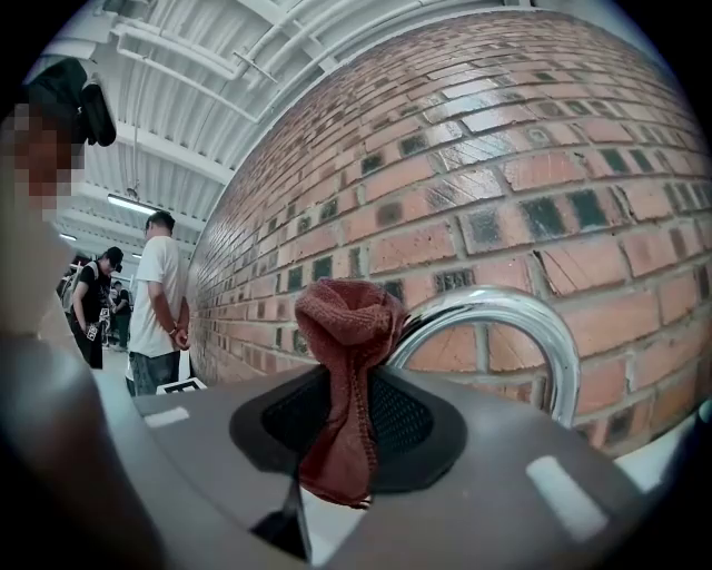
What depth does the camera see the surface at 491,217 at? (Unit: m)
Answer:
Approximately 0.153 meters.
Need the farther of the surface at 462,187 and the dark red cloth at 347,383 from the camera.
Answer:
The surface at 462,187.
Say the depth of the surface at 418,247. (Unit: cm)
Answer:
I'd estimate 19.9 centimeters.
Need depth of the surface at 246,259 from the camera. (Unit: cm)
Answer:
Its depth is about 52.9 centimeters.
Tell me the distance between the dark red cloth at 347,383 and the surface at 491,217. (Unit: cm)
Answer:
roughly 21.7 centimeters
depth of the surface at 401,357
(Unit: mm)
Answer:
It's roughly 113 millimeters from the lens.
